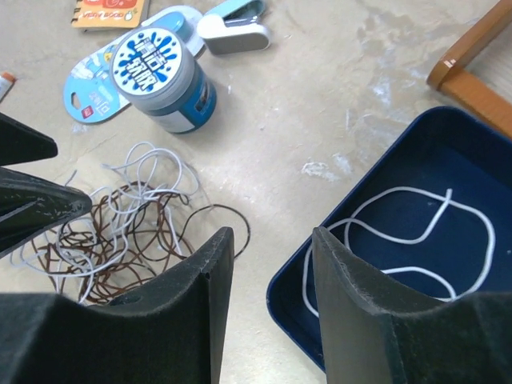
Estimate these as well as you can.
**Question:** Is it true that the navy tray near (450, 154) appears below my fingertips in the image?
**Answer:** No

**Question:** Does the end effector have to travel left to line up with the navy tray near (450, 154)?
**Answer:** No

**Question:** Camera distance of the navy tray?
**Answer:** About 0.273 m

